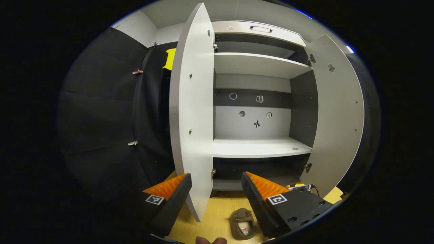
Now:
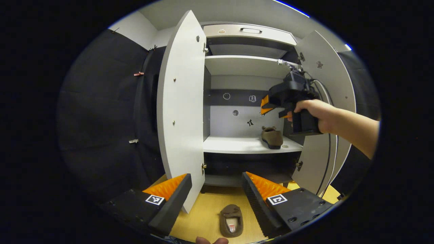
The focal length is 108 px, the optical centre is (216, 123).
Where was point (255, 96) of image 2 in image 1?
[262, 96]
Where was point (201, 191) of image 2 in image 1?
[211, 196]
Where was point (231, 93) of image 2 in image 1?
[237, 92]
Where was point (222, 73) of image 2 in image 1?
[228, 71]
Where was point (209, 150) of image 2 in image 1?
[217, 155]
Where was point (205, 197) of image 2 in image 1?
[216, 202]
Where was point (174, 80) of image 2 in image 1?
[190, 76]
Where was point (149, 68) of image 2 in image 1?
[148, 66]
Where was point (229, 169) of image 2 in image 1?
[237, 172]
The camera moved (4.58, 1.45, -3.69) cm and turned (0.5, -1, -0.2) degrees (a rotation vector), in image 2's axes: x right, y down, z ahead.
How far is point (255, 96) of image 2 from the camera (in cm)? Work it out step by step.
Same point in image 1: (262, 96)
Lens distortion: too large to triangulate
Depth by eye ≈ 64.5 cm
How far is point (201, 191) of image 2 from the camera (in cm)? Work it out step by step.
Same point in image 1: (211, 196)
Lens distortion: too large to triangulate
Depth by eye ≈ 49.4 cm
